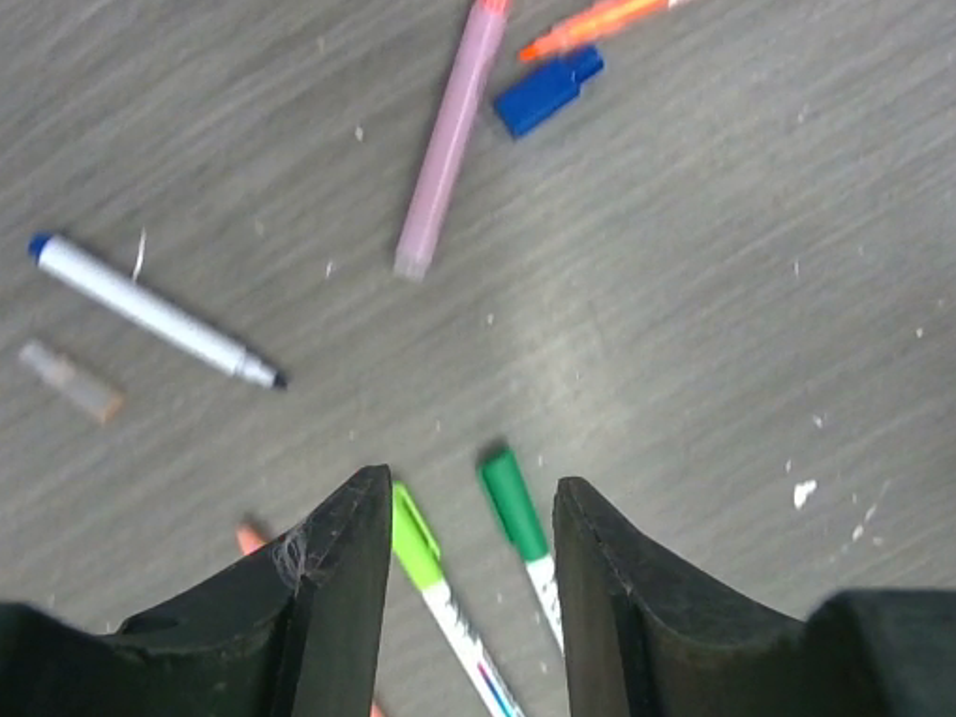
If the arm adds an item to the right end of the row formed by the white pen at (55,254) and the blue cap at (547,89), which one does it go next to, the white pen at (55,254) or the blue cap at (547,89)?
the blue cap

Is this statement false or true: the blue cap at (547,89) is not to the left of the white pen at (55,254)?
true

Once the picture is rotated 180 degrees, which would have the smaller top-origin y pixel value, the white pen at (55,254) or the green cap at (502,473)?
the green cap

